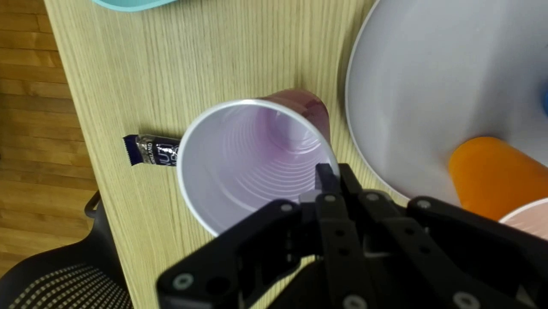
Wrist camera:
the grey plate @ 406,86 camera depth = 29 cm
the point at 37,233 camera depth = 160 cm
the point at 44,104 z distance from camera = 125 cm
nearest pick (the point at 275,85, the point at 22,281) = the point at 275,85
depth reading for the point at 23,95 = 125 cm
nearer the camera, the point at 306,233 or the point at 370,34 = the point at 306,233
